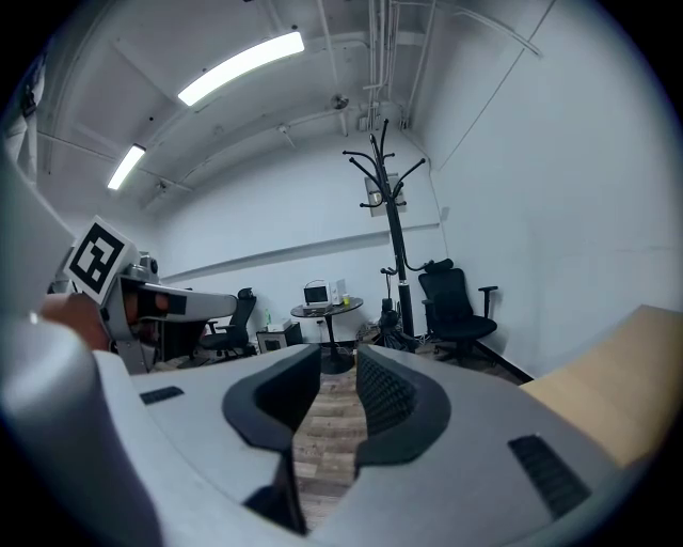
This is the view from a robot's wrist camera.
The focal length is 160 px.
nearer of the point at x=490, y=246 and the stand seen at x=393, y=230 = the stand seen at x=393, y=230
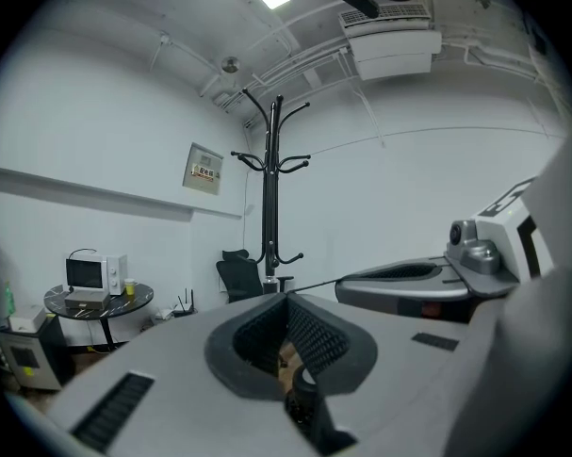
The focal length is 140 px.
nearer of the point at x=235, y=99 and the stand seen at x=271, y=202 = the stand seen at x=271, y=202
